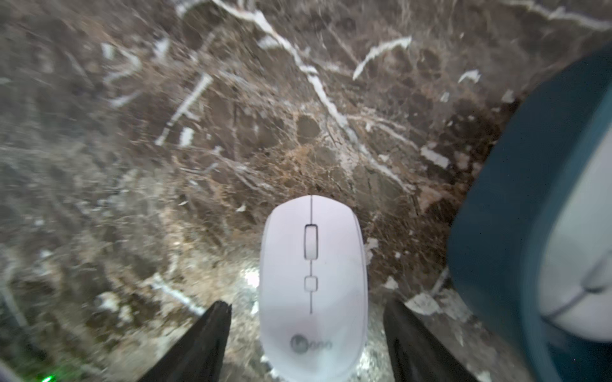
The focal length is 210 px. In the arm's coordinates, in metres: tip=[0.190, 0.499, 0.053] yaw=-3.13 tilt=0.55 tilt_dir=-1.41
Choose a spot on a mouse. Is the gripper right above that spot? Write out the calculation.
Mouse: at (312, 264)
Where the gripper would land: (306, 305)
Error right in the image ≈ 0.003 m
Error up in the image ≈ 0.017 m
Image right, in the arm's axes = (cos(yaw), sin(yaw)) = (cos(-3.13), sin(-3.13)) = (-1.000, -0.012)
Image up, in the arm's axes = (-sin(yaw), cos(yaw)) = (0.012, -1.000)
Move = error right × image right + error up × image up = 0.003 × (-1.000, -0.012) + 0.017 × (0.012, -1.000) = (-0.003, -0.017) m
Goal = tip + move = (0.190, 0.499) + (-0.003, -0.017) = (0.187, 0.482) m
Distance to move = √((-0.003)² + (-0.017)²) = 0.017 m
Lined up (within 0.02 m)? 0.017 < 0.02, so yes
